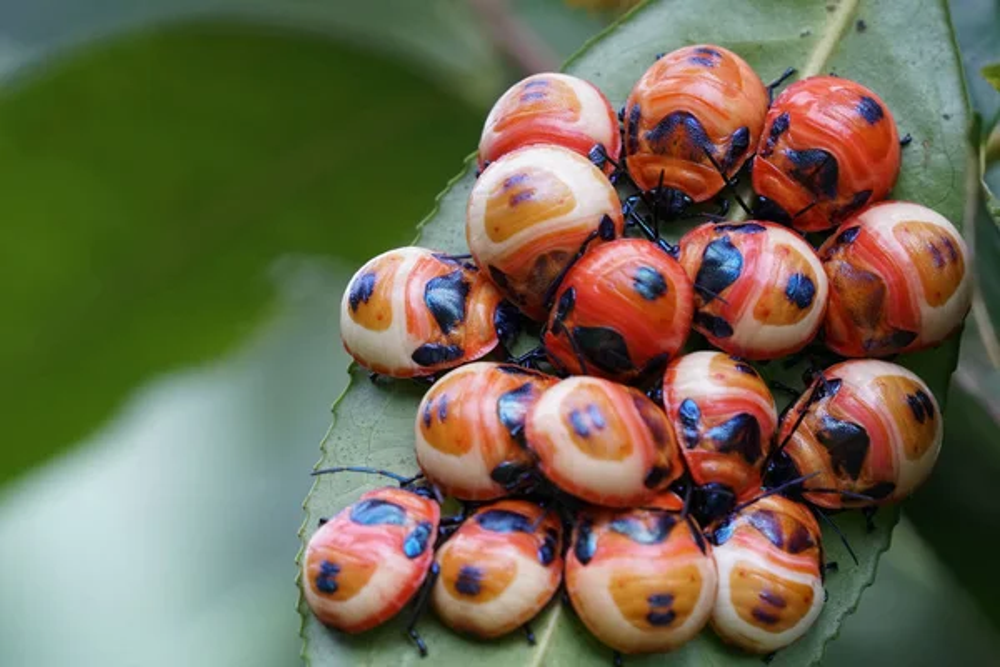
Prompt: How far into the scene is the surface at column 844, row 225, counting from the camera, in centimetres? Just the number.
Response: 11.7

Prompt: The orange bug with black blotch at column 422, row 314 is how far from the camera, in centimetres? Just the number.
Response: 11.6

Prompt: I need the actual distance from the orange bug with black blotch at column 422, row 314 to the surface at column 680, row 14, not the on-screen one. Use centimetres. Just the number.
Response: 3.0

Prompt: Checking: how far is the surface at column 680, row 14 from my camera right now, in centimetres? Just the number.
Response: 12.7

